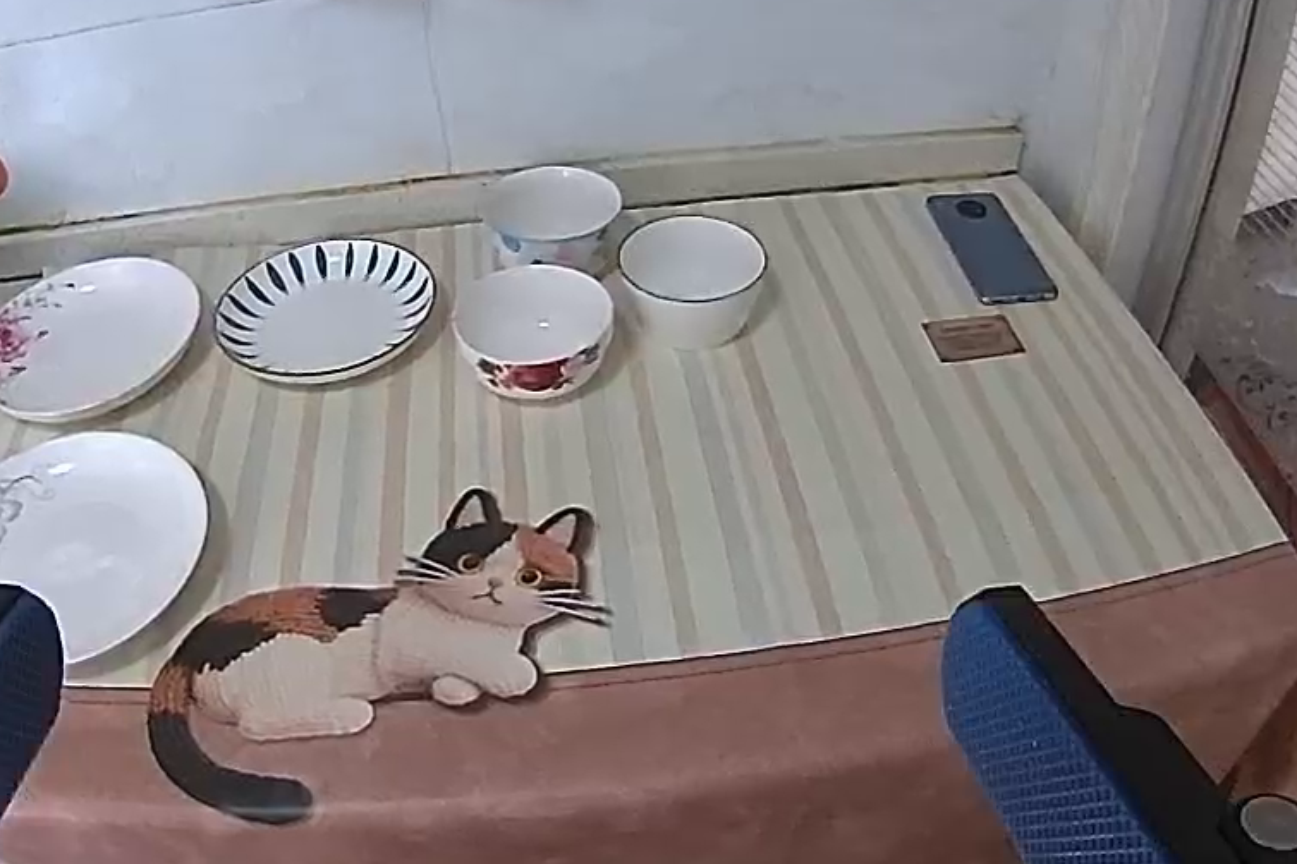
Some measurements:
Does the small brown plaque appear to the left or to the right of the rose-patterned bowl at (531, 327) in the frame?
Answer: right
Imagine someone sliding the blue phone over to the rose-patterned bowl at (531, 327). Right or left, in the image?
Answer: left
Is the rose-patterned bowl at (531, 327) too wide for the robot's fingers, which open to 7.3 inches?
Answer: no
